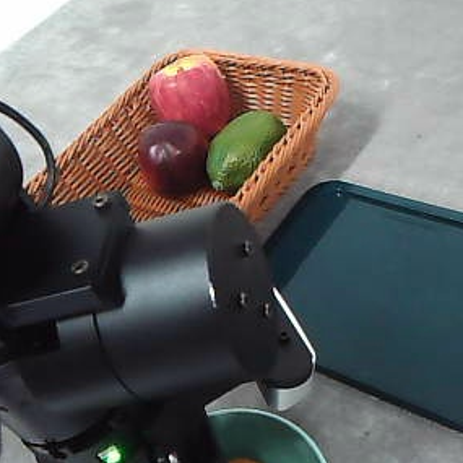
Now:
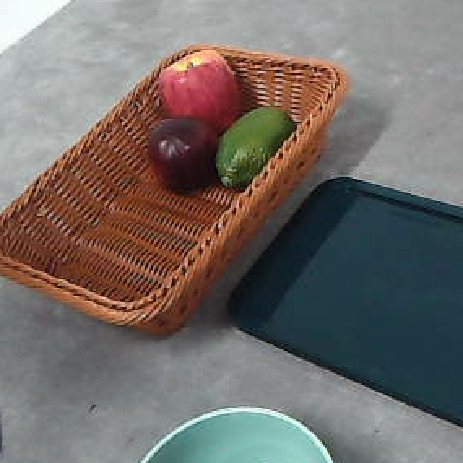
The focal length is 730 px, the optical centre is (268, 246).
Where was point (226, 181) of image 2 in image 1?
[217, 185]
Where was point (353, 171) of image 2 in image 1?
[343, 174]
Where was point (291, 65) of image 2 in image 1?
[281, 69]
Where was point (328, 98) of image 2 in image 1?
[318, 101]
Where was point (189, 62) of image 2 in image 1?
[179, 67]
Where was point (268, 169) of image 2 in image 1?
[259, 173]
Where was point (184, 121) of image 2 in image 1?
[174, 125]
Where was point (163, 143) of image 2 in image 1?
[153, 148]
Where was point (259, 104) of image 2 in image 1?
[249, 108]
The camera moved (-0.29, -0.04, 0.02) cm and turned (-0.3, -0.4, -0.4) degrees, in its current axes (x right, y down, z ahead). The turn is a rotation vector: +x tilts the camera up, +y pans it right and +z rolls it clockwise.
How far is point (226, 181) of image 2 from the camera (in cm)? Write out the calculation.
In image 1: (217, 185)
Lens distortion: small
With the camera's turn undone = (217, 185) rotated by (0.3, 0.4, 0.4) degrees = (223, 181)
Parallax in x = 223 − 226 = -3 px, too small to triangulate
Depth by eye ≈ 58.9 cm
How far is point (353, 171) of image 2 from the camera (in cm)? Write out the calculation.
In image 1: (343, 174)
Lens distortion: small
With the camera's turn undone = (343, 174) rotated by (0.3, 0.4, 0.4) degrees = (349, 171)
Parallax in x = 349 − 353 = -4 px, too small to triangulate
Depth by eye ≈ 61.5 cm
